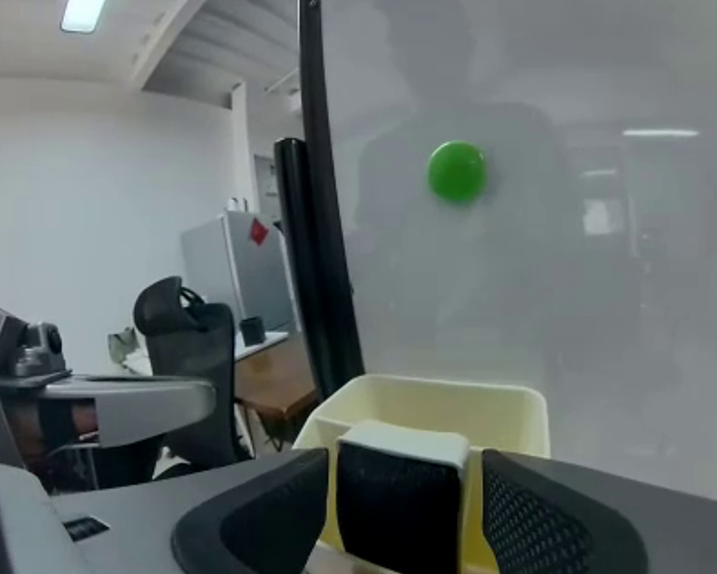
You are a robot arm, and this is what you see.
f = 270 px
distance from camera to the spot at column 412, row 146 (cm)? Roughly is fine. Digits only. 15
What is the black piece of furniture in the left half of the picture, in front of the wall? It is an office chair with a headrest.
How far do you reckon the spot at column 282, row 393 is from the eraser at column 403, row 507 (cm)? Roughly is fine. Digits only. 80
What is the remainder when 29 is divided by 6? The remainder is 5.
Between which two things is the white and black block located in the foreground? Between the two gripper jaws
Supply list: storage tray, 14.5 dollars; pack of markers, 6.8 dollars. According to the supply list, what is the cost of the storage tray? 14.5 dollars
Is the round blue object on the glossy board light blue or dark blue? Green
